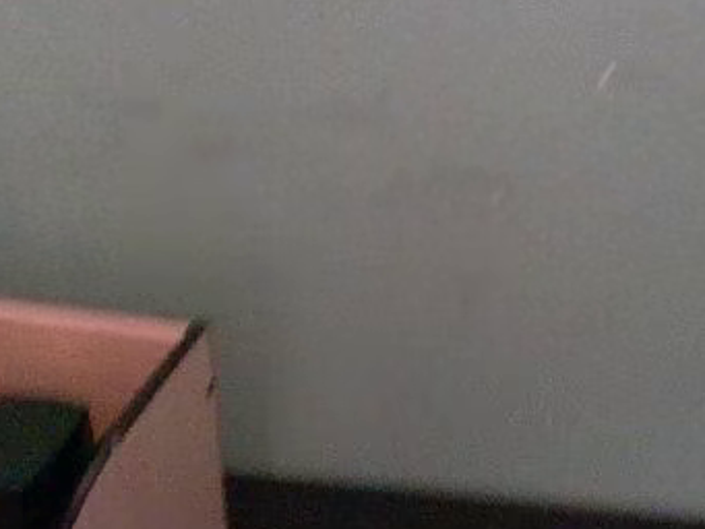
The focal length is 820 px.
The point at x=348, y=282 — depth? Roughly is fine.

37 centimetres.

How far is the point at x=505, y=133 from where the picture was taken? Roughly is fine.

33 centimetres.

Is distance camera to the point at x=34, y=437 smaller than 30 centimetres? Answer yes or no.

Yes.

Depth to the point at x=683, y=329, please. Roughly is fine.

35 centimetres.

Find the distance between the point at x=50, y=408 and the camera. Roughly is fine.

21 centimetres.

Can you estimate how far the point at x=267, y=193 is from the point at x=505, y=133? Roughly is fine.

10 centimetres.

